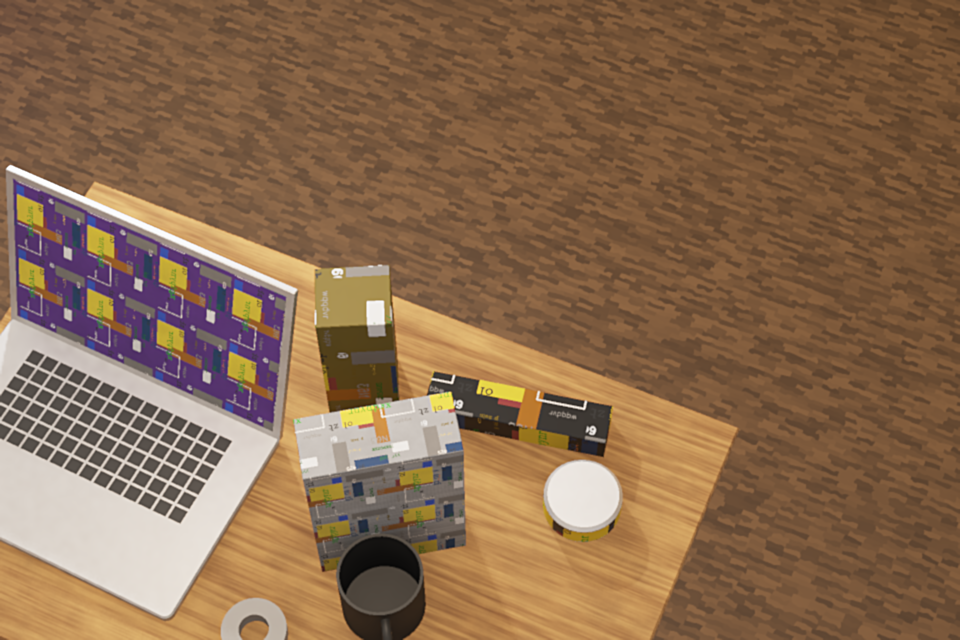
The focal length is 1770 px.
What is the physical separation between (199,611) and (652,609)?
1.572 feet

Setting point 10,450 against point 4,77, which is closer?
point 10,450

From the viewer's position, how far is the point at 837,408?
3.015 meters

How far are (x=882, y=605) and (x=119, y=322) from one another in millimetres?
1432

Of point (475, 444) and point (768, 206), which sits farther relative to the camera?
point (768, 206)

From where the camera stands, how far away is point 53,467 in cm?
194.8

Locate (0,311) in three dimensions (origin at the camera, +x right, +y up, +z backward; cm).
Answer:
(-84.3, 1.5, -311.7)

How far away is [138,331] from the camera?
6.432 ft

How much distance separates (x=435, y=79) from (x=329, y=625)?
1.697 meters

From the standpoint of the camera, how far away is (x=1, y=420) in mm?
1977

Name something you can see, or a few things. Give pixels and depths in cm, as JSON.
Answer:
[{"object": "can", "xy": [582, 500], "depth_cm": 190.1}]

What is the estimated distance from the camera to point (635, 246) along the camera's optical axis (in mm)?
3182

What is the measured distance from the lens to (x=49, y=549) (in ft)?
6.231

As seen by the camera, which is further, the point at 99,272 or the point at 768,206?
the point at 768,206

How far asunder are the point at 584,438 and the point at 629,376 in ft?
3.675

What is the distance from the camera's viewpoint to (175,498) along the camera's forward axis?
1928 mm

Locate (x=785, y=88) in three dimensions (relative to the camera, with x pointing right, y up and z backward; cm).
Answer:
(57.9, 43.9, -336.0)

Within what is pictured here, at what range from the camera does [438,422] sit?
5.667 ft
